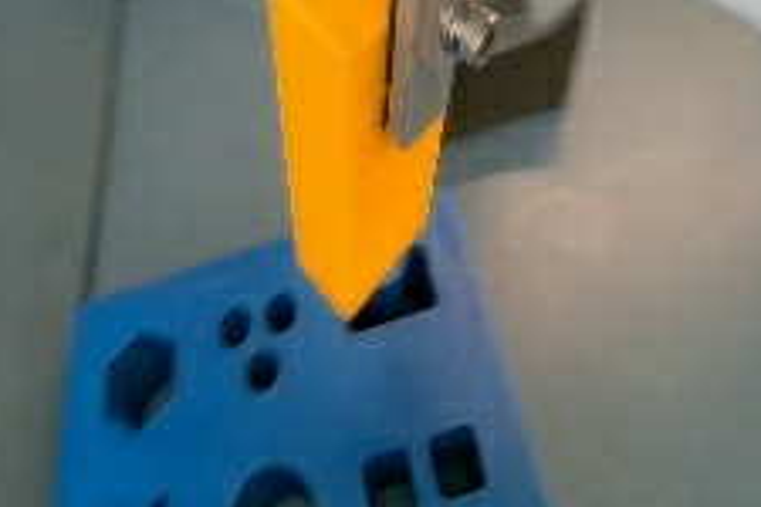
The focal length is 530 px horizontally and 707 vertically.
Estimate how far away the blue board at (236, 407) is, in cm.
27.5
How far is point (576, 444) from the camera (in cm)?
28.9
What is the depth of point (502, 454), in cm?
24.5
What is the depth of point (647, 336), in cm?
31.1
